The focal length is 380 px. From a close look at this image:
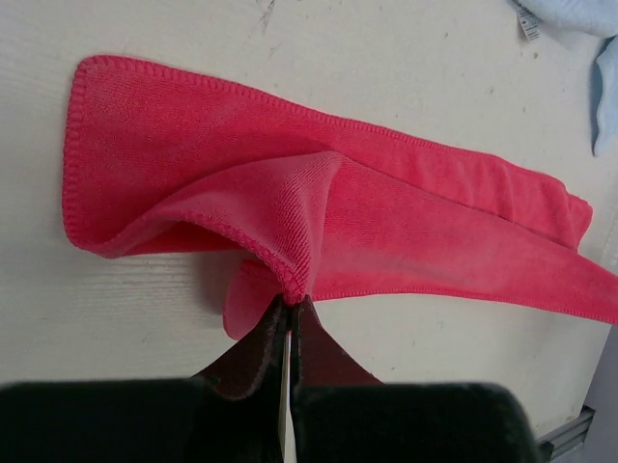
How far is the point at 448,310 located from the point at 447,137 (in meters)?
0.17

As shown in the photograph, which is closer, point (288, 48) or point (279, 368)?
point (279, 368)

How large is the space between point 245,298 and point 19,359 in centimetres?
10.5

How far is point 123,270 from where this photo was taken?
0.18m

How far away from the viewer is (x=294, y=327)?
0.11 metres

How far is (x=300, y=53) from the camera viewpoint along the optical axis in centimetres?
21.0

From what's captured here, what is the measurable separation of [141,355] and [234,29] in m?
0.18

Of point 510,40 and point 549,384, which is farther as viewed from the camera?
point 549,384

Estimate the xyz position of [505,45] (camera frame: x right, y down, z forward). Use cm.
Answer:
(15.9, -15.8, 31.1)

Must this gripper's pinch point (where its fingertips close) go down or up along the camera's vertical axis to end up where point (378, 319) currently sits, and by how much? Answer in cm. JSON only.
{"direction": "down", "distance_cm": 4.5}

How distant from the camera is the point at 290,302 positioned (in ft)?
0.43

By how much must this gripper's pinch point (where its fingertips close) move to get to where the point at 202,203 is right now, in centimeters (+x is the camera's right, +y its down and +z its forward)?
(-4.0, -3.8, 1.1)

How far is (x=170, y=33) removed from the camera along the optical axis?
0.562 ft

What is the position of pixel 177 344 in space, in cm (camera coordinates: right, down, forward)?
(-7.8, 6.2, 21.1)

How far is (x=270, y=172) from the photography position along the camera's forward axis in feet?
0.60

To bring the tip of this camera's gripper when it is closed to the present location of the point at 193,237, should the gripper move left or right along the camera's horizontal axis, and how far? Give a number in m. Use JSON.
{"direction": "left", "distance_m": 0.054}

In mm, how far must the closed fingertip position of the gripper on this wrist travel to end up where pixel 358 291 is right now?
141

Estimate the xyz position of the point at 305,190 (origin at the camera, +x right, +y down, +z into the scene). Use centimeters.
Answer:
(-0.5, -2.1, 18.0)

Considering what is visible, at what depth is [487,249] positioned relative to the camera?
1.113 feet

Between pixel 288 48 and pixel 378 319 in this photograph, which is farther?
pixel 378 319

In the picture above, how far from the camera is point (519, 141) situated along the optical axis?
359mm

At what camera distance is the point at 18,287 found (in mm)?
163

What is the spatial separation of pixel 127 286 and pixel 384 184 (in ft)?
0.55

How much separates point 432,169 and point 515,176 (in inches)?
4.96

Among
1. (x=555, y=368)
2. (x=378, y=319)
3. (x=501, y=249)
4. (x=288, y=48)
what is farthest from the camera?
(x=555, y=368)

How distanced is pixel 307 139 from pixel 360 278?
0.11 meters

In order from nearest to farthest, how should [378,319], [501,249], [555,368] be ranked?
1. [378,319]
2. [501,249]
3. [555,368]
